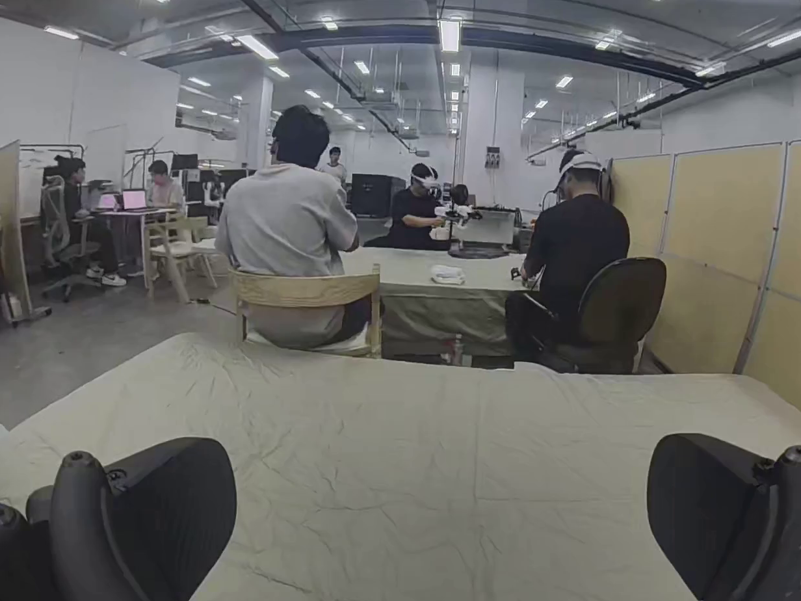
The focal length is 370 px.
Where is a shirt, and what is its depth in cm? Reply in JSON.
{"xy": [582, 233], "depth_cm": 139.8}
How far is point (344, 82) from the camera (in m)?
7.36
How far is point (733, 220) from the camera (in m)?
1.51
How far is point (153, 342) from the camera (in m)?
1.83
